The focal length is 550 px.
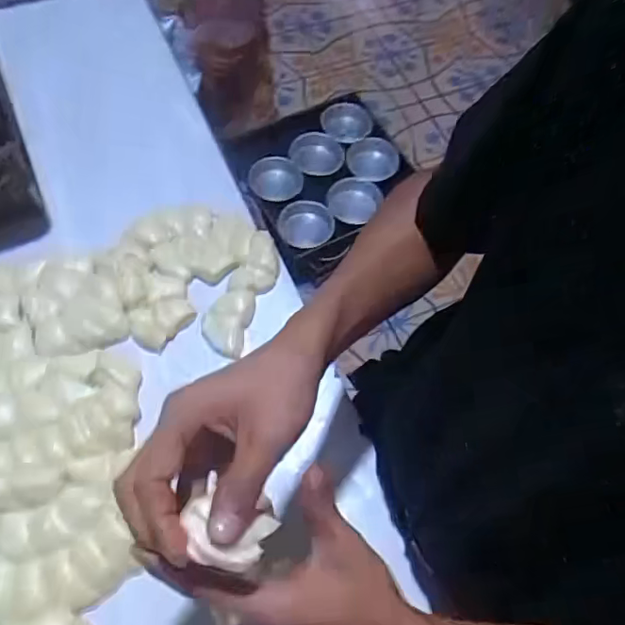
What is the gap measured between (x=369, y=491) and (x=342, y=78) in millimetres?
1899

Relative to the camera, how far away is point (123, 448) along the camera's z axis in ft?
1.744

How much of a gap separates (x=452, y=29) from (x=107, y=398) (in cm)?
227.2

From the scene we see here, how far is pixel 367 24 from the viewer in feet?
7.329

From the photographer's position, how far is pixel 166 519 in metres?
0.263

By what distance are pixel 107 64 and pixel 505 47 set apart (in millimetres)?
1862

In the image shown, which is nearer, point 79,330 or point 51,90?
point 79,330

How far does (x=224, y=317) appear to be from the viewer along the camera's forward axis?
0.597 metres

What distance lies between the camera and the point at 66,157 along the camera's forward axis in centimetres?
75.4

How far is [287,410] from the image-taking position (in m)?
0.286

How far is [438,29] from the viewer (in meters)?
2.223

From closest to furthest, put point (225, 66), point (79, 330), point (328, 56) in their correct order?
point (79, 330) < point (225, 66) < point (328, 56)

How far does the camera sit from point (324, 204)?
5.290ft

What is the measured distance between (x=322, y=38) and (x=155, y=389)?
1.975 m

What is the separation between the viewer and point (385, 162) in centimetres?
181.1

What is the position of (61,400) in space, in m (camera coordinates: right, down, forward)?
(-0.247, 0.086, 0.540)

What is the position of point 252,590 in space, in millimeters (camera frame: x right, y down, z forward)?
(-32, 147, 291)

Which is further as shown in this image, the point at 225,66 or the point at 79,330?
the point at 225,66

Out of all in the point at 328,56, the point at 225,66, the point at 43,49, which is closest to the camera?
the point at 43,49

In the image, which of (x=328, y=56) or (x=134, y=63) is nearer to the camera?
(x=134, y=63)

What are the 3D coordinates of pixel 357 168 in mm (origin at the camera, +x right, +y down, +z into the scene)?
(144, -459, 1746)

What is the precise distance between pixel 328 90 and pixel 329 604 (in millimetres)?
2051

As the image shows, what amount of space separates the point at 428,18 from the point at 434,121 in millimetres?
653
